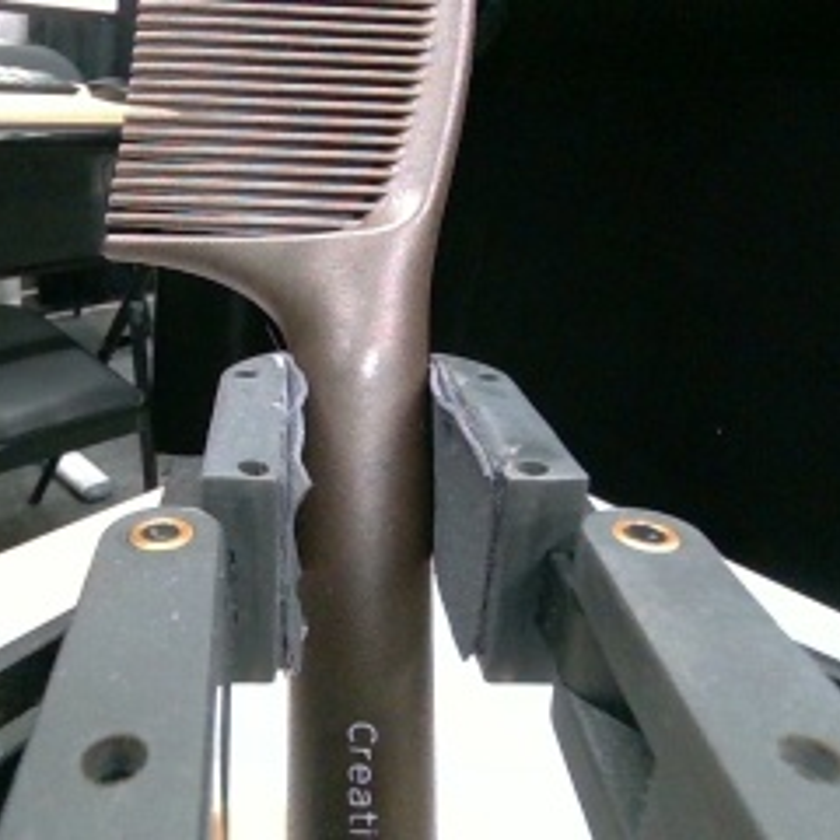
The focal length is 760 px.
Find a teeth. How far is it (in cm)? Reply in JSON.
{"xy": [278, 82], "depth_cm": 11.1}
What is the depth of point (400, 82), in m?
0.111
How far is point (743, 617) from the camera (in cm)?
6.2
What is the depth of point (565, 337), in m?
0.906
